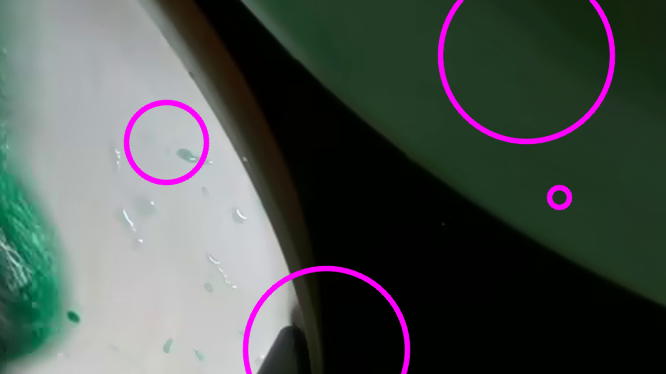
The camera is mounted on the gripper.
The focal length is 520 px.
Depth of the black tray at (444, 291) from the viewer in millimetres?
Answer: ~84 millimeters.
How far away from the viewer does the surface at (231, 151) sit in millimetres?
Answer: ~80 millimeters.
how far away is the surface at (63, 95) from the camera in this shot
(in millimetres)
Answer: ~84 millimeters.
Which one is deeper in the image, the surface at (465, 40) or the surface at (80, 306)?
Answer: The surface at (80, 306).
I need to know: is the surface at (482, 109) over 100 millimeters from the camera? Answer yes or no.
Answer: No.
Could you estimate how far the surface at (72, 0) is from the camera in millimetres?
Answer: ~74 millimeters.
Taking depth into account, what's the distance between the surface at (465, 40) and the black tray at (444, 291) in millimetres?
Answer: ~41 millimeters.
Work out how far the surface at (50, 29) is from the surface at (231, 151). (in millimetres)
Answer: ~34 millimeters.
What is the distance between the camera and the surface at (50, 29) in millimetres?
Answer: ~78 millimeters.
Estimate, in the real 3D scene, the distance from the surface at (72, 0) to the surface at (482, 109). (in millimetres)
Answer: ~60 millimeters.
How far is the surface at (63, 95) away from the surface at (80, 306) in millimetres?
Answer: ~51 millimeters.
